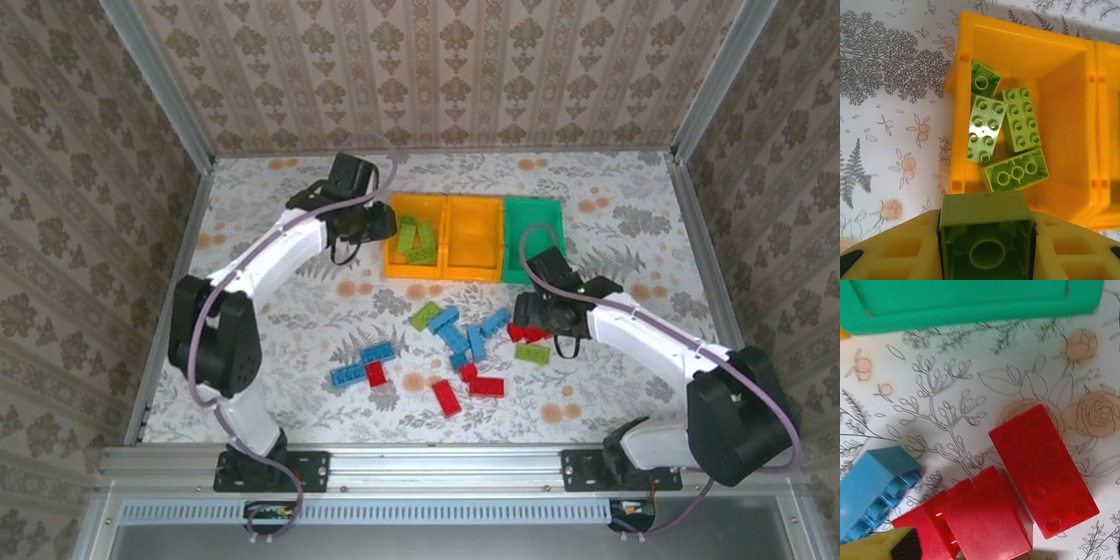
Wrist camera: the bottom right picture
How much does the wrist need to advance for the fingertips to be even with the green bin seen at 968,296?
[A] 0.017 m [B] 0.032 m [C] 0.112 m [D] 0.060 m
D
How much does the wrist need to advance for the fingertips to be even with the blue brick seen at 859,502?
[A] 0.019 m [B] 0.033 m
B
Is the blue brick seen at 859,502 left or right of the gripper, and by how much?
[A] left 0.079 m [B] right 0.079 m
A
In this wrist-cam shot, is the green bin seen at 968,296 on the left or the right side of the fingers?
[A] right [B] left
B
